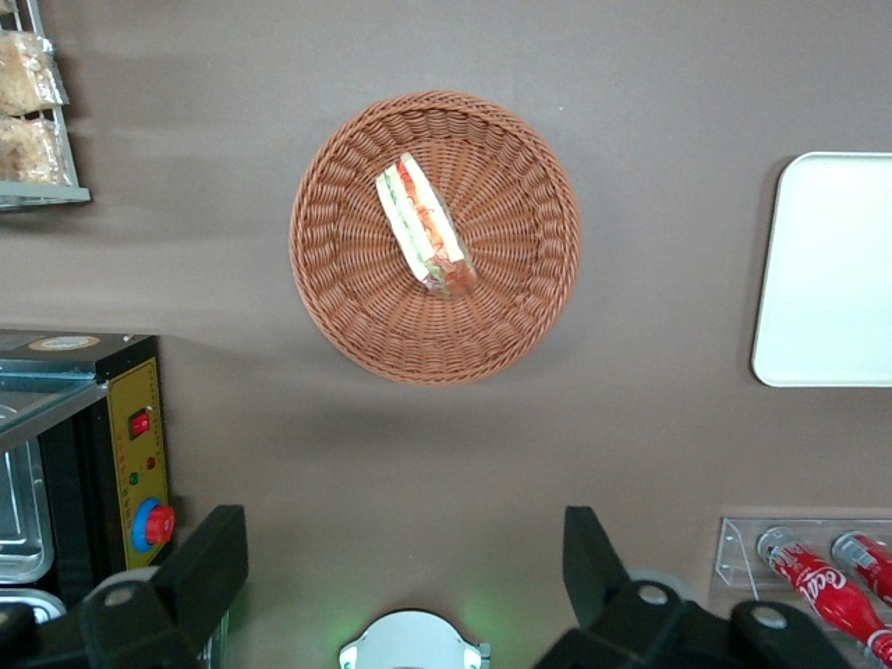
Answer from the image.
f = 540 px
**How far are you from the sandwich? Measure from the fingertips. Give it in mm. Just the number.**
363

